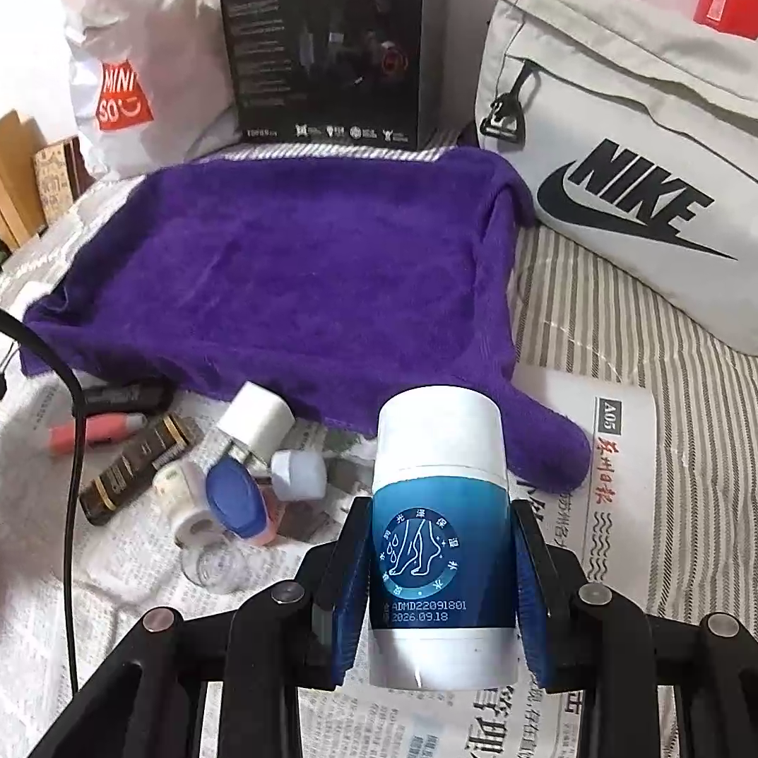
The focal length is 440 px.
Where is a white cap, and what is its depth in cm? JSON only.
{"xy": [439, 431], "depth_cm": 10.1}
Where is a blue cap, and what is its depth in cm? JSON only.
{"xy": [234, 498], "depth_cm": 16.0}
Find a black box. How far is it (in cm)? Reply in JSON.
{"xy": [317, 67], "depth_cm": 31.5}
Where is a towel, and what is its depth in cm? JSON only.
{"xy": [336, 284], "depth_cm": 26.8}
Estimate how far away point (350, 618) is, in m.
0.074
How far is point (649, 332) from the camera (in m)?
0.269
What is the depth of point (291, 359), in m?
0.195
